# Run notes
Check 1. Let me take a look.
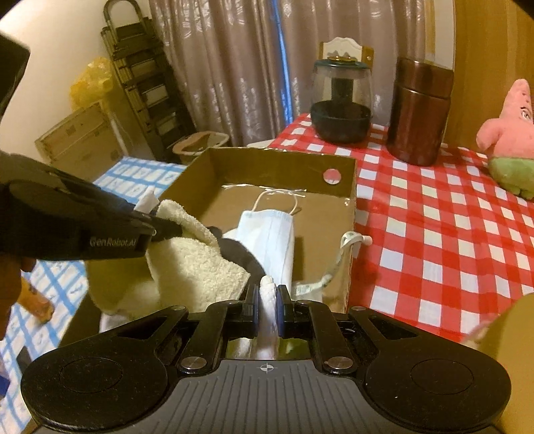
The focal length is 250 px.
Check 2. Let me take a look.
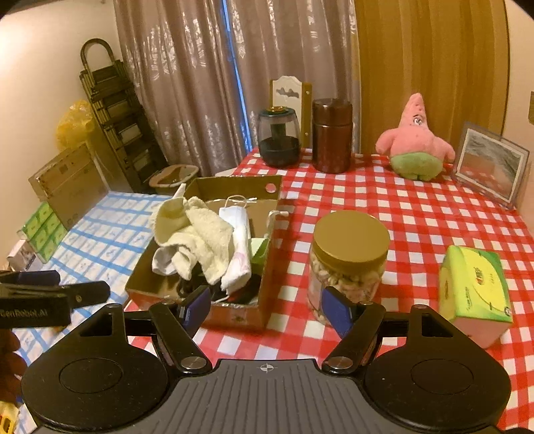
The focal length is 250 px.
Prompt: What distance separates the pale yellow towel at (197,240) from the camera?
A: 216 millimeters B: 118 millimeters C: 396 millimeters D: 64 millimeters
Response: C

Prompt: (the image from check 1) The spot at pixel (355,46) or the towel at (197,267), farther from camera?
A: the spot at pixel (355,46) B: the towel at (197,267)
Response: A

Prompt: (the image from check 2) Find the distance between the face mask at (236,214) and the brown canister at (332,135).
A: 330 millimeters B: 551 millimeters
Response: A

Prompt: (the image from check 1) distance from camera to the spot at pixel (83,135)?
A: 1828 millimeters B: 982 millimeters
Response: B

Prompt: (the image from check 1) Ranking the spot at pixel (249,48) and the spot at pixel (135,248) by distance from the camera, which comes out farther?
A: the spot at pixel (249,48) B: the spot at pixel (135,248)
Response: A

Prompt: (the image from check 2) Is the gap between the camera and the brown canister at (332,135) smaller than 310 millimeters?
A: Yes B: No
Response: B

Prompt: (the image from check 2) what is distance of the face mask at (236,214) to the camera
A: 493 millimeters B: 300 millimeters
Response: A

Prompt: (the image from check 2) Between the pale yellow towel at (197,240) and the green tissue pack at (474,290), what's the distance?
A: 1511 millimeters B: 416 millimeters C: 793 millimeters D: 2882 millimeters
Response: B

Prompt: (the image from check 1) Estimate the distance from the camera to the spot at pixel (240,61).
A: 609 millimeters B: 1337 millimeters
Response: B

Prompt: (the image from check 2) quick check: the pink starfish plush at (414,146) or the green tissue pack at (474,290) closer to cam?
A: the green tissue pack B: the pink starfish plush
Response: A

